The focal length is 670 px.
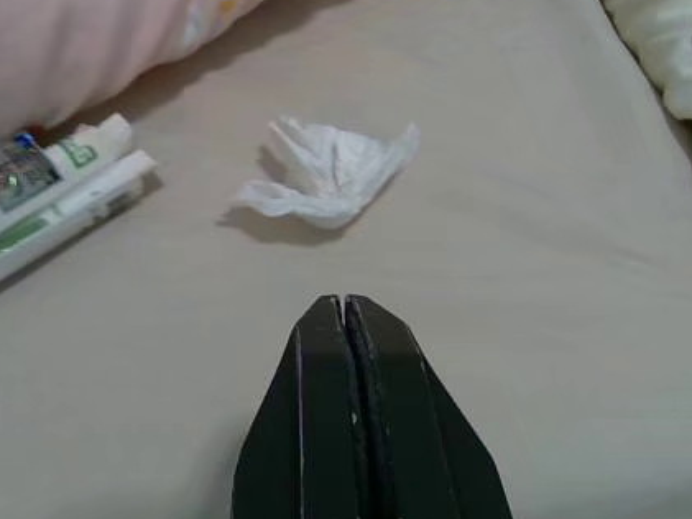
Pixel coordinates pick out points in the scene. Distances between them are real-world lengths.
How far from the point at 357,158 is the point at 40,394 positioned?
5.75 inches

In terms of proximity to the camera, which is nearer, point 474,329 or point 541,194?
point 474,329

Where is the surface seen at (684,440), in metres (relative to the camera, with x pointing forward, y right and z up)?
(0.245, 0.117, -0.063)

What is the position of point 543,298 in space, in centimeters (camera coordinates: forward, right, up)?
(26.3, 7.5, -1.5)

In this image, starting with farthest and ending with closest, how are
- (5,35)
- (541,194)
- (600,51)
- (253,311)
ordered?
(600,51), (541,194), (253,311), (5,35)

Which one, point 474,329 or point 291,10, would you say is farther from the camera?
point 291,10

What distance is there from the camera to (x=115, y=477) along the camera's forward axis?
211 millimetres

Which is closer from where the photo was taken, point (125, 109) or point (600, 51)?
point (125, 109)

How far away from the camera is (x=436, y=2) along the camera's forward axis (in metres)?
0.346

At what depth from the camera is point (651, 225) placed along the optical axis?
0.945ft

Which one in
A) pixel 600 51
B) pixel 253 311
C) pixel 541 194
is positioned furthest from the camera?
pixel 600 51

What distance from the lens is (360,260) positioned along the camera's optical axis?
0.259 metres

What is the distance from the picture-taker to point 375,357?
8.6cm

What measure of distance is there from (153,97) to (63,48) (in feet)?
0.194

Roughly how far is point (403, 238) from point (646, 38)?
17.3cm

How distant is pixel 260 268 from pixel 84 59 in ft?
0.324

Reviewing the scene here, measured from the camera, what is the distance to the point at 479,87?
0.317 meters

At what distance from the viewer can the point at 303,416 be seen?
0.077 m

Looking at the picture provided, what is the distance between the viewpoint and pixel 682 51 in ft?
1.037

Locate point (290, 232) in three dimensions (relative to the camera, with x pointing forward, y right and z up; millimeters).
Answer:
(260, -22, 10)

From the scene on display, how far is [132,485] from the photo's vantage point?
212 mm

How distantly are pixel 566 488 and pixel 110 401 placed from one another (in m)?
0.155

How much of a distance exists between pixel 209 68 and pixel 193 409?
15.4 centimetres
